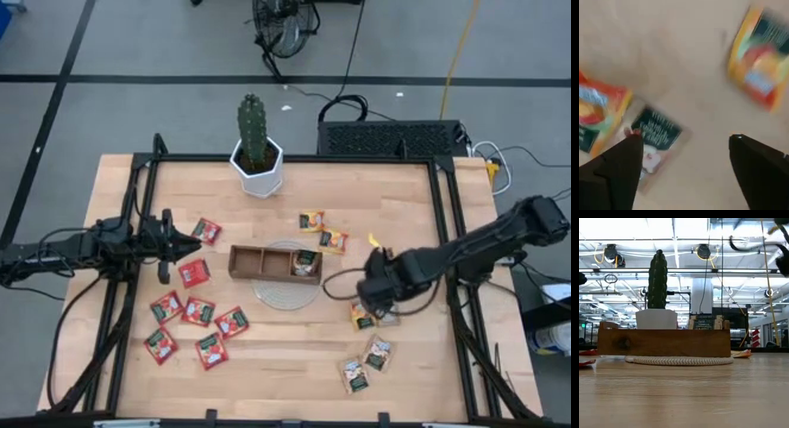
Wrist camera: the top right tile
(1) Am I, at my fingertips, closer than 2.4 inches to the orange sachet at (x=580, y=111)? Yes or no?
Solution: no
